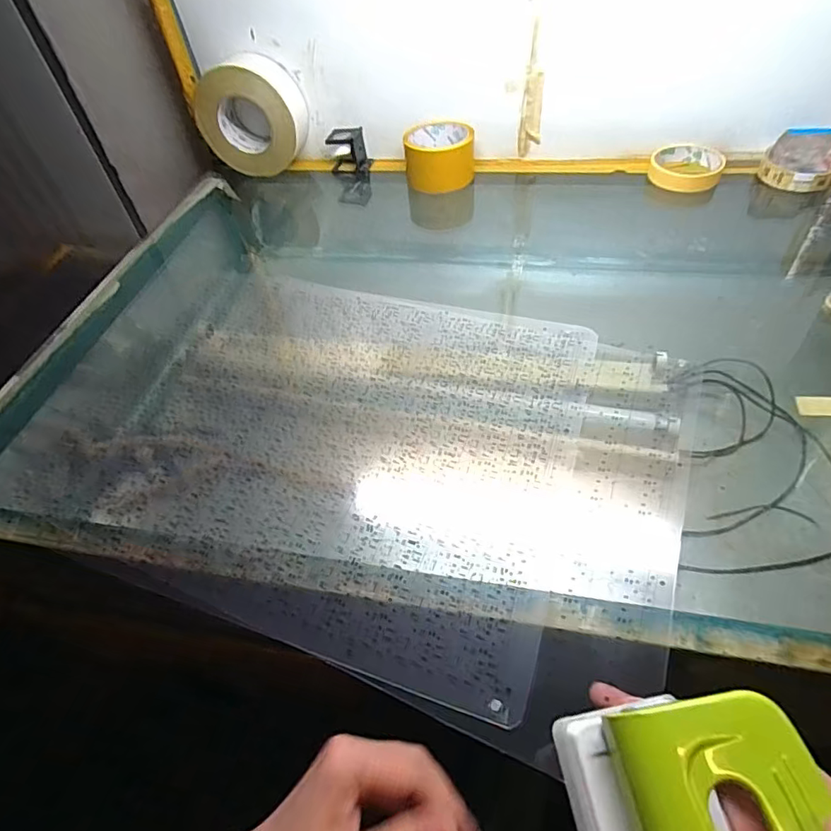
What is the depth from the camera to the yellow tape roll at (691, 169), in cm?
66.9
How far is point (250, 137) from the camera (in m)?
0.689
